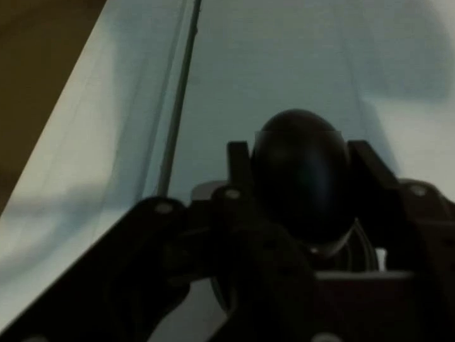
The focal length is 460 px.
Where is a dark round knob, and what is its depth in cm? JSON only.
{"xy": [298, 156], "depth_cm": 14.1}
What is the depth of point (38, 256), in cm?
19.5
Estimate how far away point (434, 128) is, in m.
0.243
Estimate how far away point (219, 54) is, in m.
0.290
